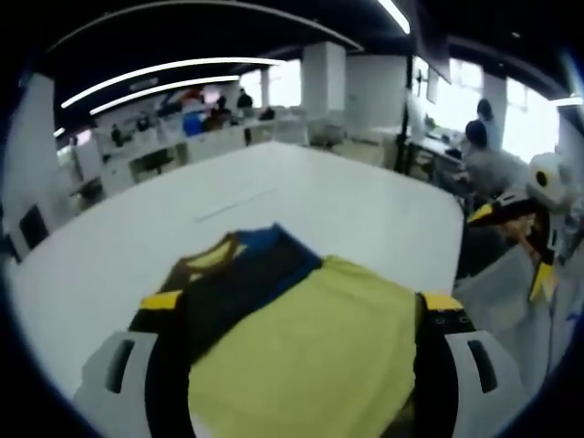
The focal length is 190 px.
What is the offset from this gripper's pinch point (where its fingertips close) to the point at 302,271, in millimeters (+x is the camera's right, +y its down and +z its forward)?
(7, 50, 203)

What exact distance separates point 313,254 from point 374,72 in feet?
17.140

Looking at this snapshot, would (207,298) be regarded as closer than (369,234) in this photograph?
Yes

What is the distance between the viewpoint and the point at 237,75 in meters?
5.115

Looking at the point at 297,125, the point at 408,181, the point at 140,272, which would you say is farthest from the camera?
the point at 297,125

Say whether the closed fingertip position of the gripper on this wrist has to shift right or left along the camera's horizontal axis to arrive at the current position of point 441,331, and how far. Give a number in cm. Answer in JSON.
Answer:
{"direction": "right", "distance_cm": 6.1}

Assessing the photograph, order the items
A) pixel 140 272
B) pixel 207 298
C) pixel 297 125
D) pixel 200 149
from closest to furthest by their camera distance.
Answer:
pixel 207 298
pixel 140 272
pixel 200 149
pixel 297 125

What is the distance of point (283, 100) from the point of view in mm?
5054

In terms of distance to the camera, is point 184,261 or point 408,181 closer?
point 184,261

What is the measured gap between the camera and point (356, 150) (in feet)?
13.348

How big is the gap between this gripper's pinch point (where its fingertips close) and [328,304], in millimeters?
182

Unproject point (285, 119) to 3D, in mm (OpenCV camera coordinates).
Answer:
(-210, -1354, 2550)

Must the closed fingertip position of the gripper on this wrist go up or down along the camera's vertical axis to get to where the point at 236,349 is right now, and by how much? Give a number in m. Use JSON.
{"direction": "down", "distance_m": 0.134}

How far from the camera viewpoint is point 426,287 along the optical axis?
0.283 meters

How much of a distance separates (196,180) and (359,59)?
5252 mm

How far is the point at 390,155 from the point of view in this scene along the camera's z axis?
2103 millimetres

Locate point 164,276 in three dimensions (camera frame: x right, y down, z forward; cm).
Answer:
(-27.0, 12.5, 30.4)

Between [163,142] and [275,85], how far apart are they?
4.515 m

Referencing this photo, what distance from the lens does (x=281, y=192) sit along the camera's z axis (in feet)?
1.987

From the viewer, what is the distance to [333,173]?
0.738 metres

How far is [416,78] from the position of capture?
1.172 metres

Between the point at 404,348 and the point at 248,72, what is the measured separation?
23.885 feet

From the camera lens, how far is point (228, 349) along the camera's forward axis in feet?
0.669

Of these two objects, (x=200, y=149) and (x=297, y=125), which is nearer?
(x=200, y=149)

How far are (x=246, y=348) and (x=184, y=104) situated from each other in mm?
6625

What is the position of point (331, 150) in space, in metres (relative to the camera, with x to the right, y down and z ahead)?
(0.637, -1.265, 3.699)

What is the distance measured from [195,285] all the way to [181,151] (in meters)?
2.642
